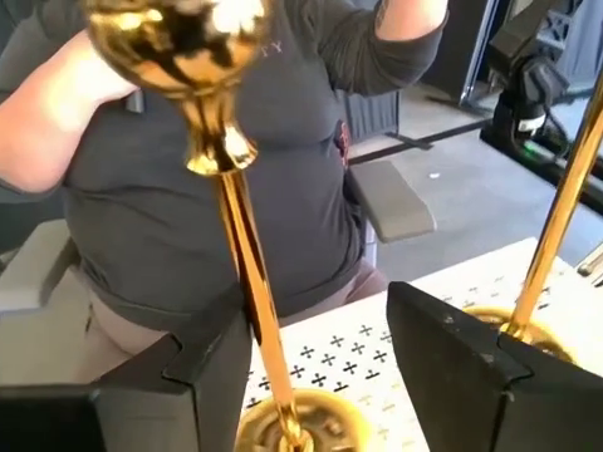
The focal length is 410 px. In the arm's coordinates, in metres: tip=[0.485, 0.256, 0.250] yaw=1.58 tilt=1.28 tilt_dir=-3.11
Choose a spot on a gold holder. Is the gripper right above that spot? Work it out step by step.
Gold holder: at (268, 333)
Going straight down, the gripper lands at: (332, 439)
Offset right in the picture ≈ -0.015 m
Offset up in the picture ≈ -0.012 m, after correcting for the viewing angle (in raw pixels, the point is above the landing spot)
Picture right, in the arm's axes = (cos(yaw), sin(yaw)) = (cos(1.58), sin(1.58)) = (-0.009, 1.000)
Picture up, in the arm's axes = (-sin(yaw), cos(yaw)) = (-1.000, -0.009)
Move = offset right × picture right + offset up × picture up = -0.015 × (-0.009, 1.000) + (-0.012) × (-1.000, -0.009) = (0.012, -0.015) m
Goal = tip + move = (0.485, 0.256) + (0.012, -0.015) = (0.497, 0.241) m
Length of the move = √(0.012² + (-0.015)²) = 0.019 m
Lined up (within 0.02 m)? 0.019 < 0.02, so yes
